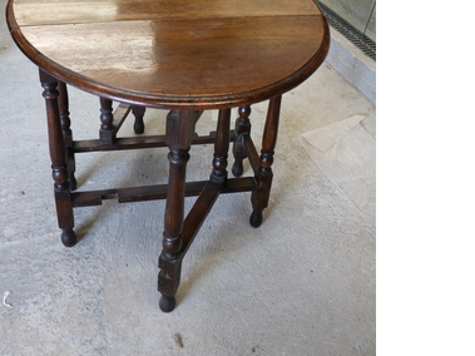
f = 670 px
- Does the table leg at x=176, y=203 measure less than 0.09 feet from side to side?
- No
